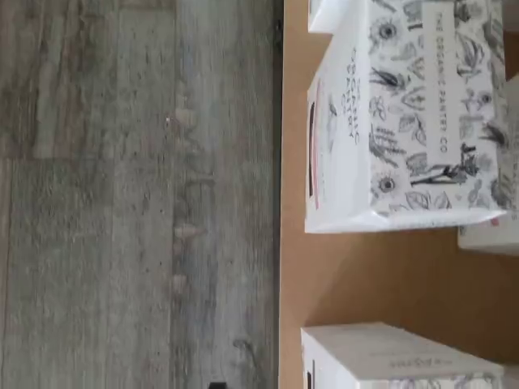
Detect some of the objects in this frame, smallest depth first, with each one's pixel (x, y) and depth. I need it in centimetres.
- white patterned box: [407, 128]; 21.7 cm
- white patterned box: [375, 356]; 25.1 cm
- white patterned box: [499, 235]; 33.8 cm

